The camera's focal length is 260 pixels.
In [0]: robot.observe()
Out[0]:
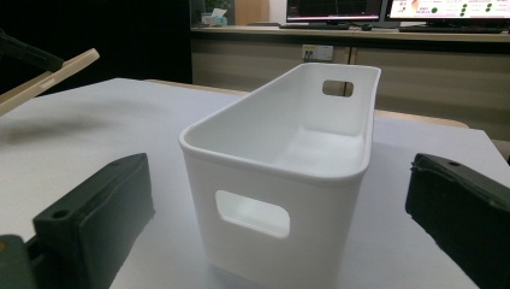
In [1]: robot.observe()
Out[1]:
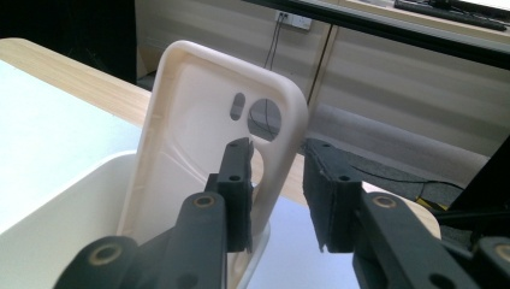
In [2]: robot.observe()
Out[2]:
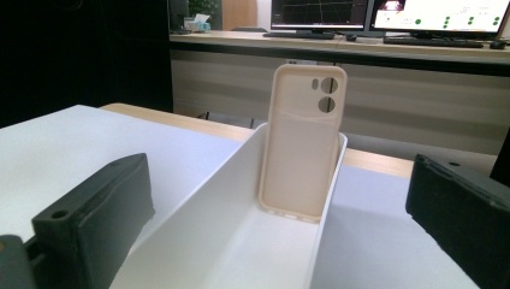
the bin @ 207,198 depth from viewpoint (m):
0.208
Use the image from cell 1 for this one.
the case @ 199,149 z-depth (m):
0.137
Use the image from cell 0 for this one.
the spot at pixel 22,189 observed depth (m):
0.262
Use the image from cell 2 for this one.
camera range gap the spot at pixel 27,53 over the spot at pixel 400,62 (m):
0.258
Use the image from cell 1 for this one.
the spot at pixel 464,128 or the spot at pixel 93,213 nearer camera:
spot at pixel 93,213
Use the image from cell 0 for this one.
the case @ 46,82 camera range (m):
0.352
